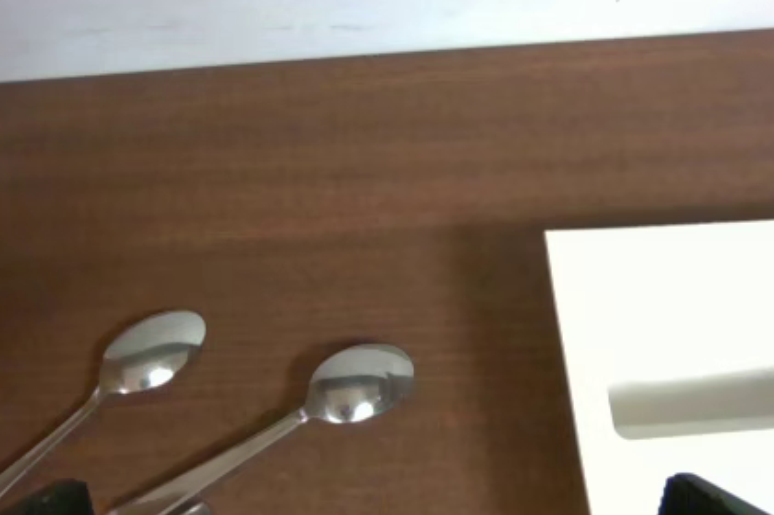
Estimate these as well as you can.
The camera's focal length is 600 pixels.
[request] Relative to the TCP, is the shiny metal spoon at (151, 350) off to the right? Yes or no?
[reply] No.
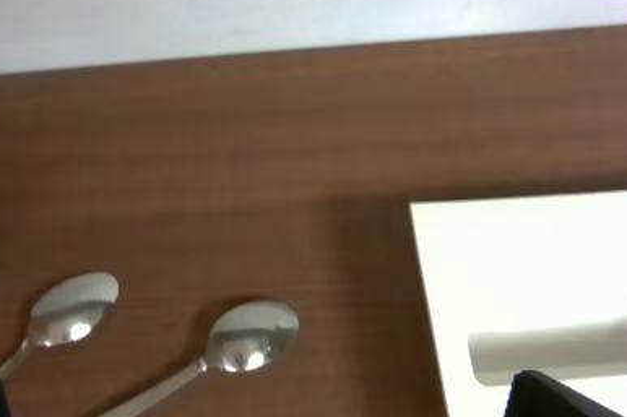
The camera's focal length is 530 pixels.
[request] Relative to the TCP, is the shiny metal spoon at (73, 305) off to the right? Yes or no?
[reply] No.
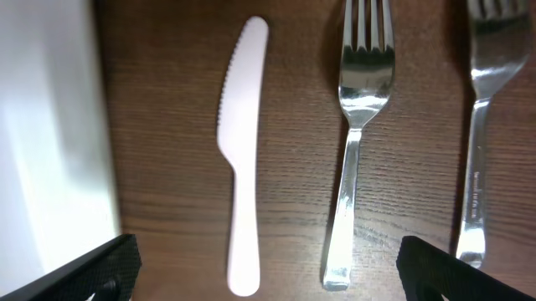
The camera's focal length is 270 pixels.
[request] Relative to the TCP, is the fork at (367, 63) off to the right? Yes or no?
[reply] Yes.
